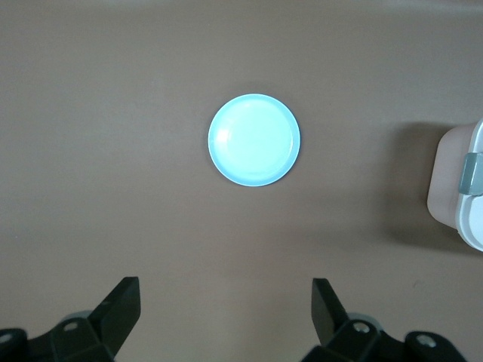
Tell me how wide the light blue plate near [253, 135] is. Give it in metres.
I'd say 0.185 m.
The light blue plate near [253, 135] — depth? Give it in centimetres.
About 60.0 cm from the camera.
